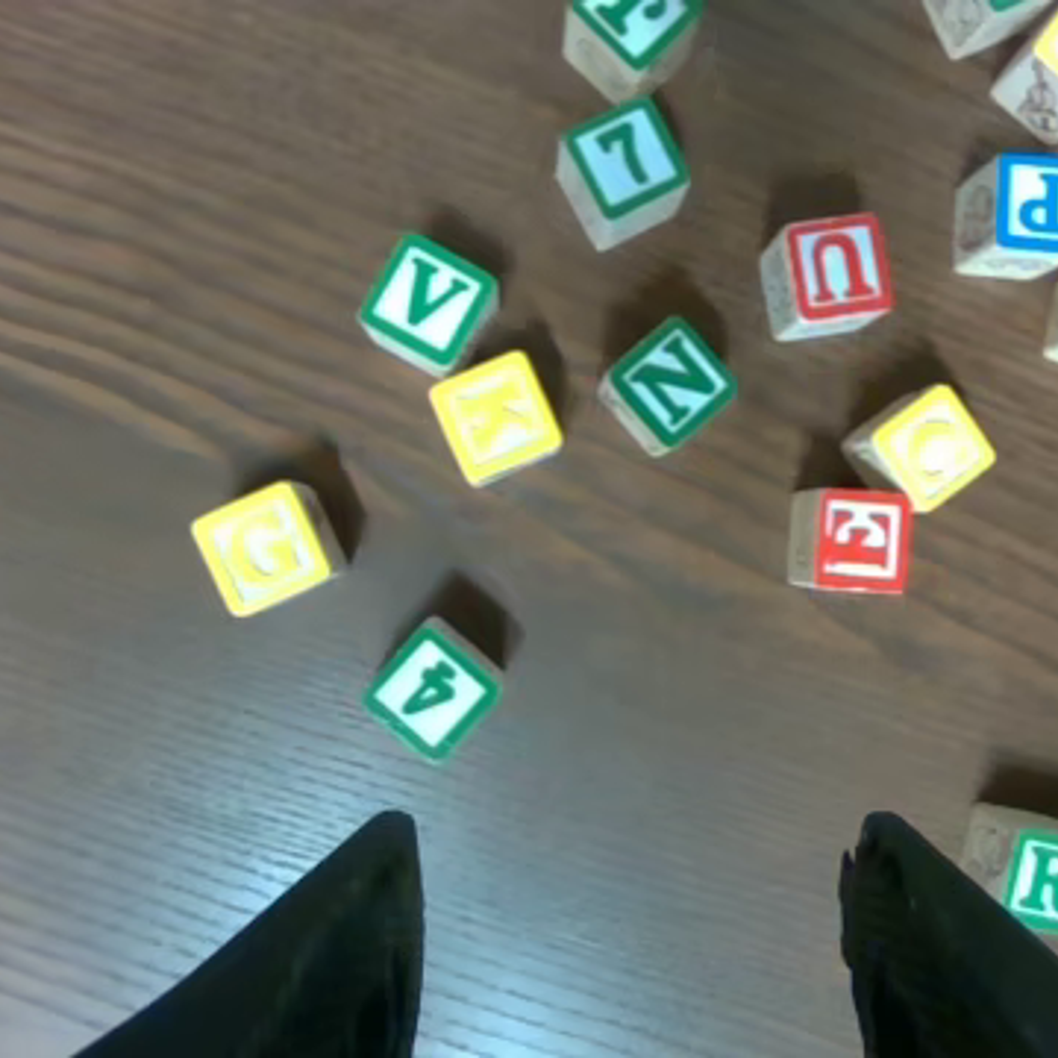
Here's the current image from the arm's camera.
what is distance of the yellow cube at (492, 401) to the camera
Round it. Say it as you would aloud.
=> eleven inches
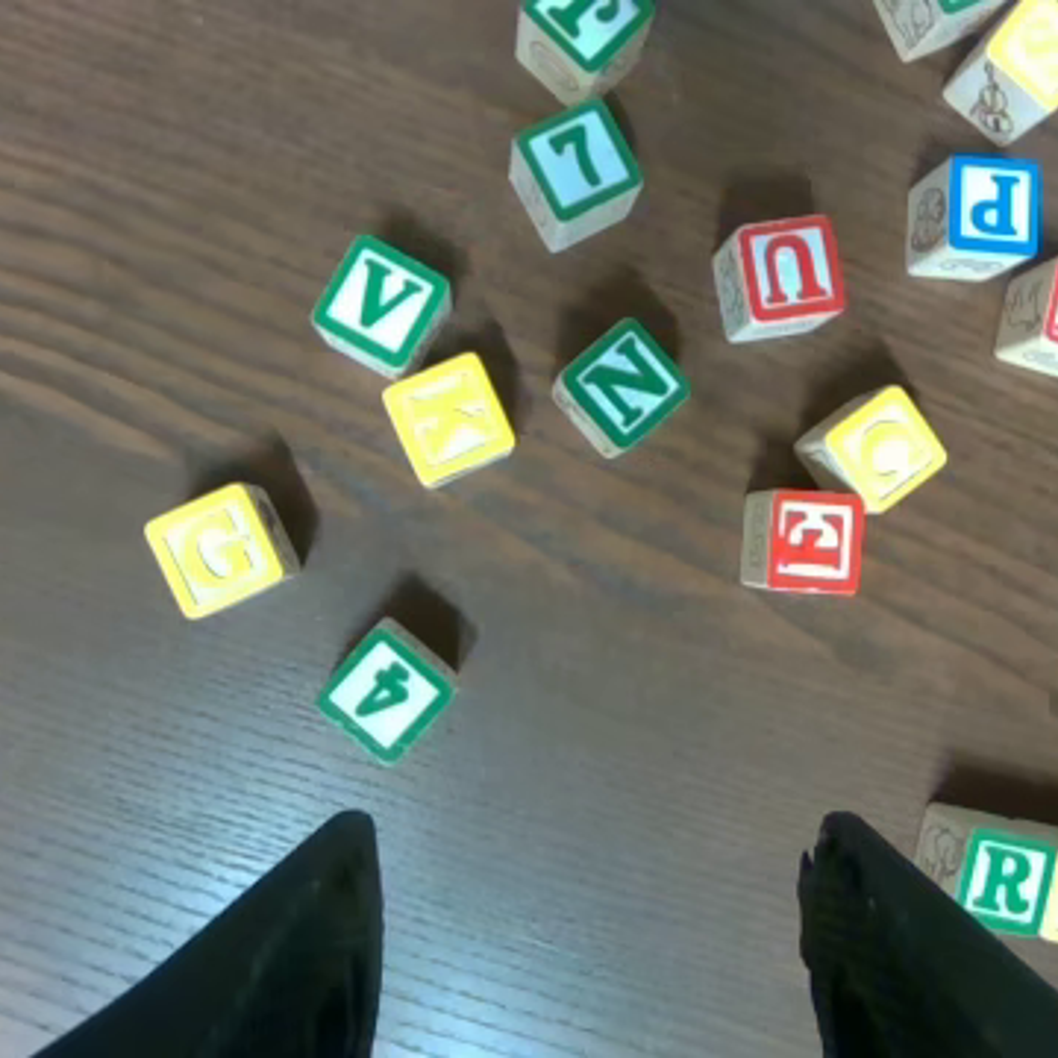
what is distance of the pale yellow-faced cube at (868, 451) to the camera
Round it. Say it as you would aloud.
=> eleven inches
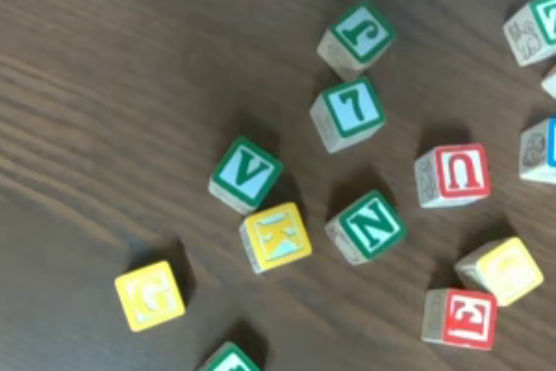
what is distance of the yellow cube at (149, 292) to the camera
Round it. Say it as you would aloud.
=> thirteen inches
